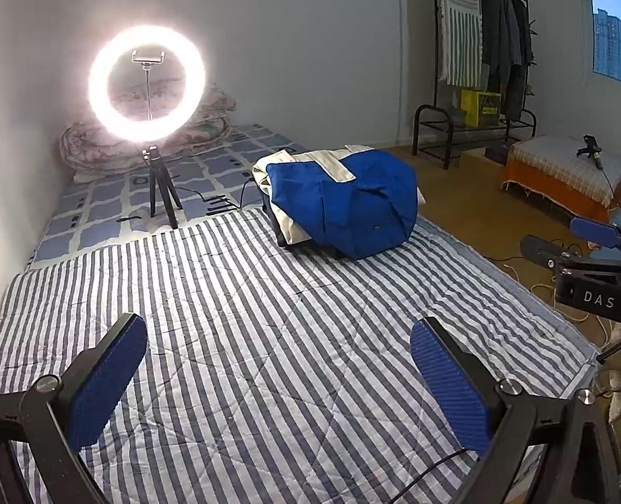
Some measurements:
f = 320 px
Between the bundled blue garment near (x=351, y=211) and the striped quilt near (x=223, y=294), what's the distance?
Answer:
I'd say 27.2 centimeters.
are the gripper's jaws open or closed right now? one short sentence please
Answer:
the gripper's jaws are open.
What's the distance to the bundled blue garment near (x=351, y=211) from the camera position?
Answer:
The camera is 57.8 centimeters from the bundled blue garment near (x=351, y=211).
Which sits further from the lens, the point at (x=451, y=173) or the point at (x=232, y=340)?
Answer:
The more distant is the point at (x=451, y=173).
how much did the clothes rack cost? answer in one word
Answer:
unknown
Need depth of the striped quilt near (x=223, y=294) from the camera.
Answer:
The depth is 53.4 centimeters.
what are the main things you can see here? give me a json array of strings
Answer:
["ring light on a tripod", "striped quilt", "blue and cream fabric bundle", "rolled-up bedding", "clothes rack with hanging clothes", "yellow box", "window", "gripper jaws with blue pads"]
